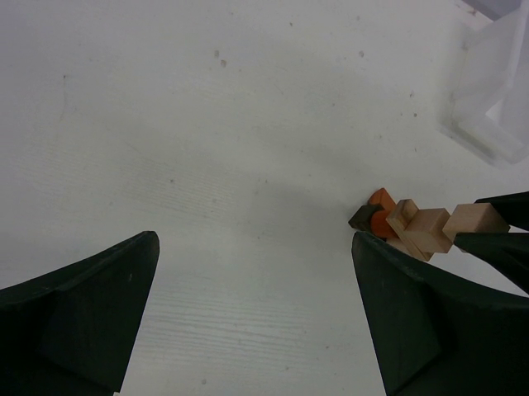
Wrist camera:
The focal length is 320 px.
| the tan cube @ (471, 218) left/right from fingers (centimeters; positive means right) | +18.0 |
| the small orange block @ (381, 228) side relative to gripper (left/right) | right |
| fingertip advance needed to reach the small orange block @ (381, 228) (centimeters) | 12.3 |
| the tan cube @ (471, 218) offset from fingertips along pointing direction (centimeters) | 8.7 |
